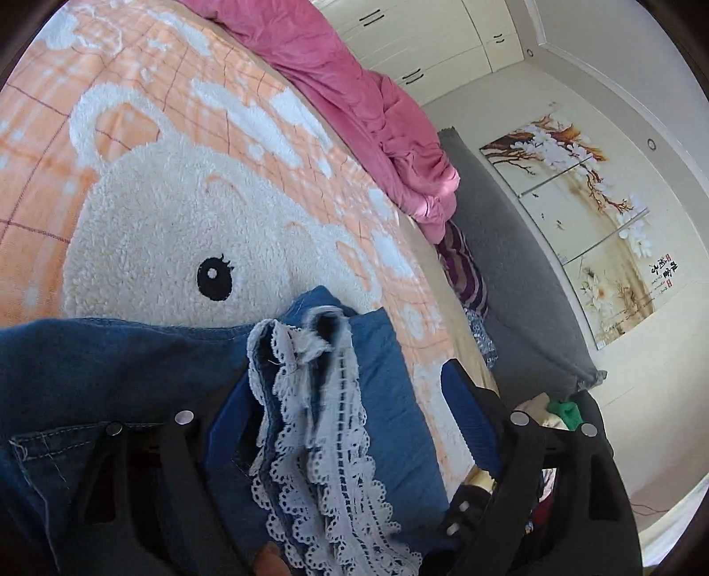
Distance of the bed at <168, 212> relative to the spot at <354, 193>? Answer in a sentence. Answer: It comes to 396 mm.
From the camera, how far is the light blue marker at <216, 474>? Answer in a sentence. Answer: This photo doesn't show any light blue marker.
